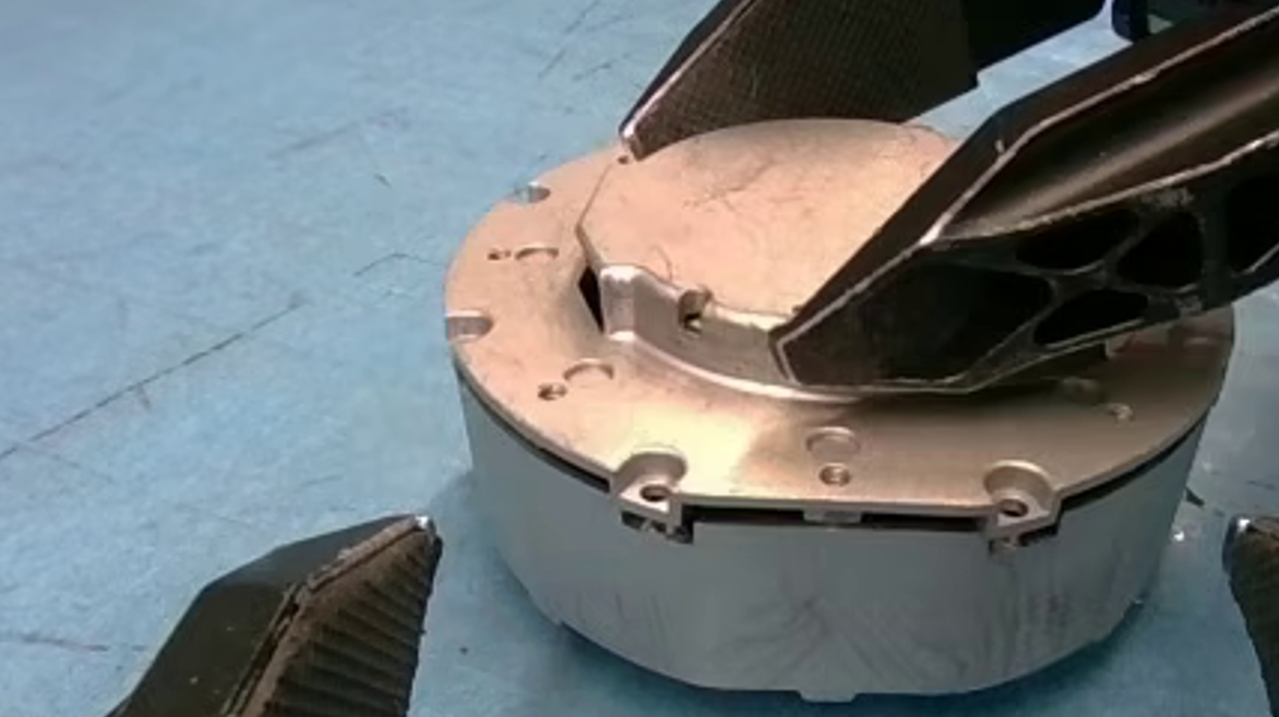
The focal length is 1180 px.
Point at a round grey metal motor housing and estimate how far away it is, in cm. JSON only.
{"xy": [739, 527], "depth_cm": 11.3}
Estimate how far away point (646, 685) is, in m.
0.139
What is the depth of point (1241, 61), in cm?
10.3
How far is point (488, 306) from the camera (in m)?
0.136
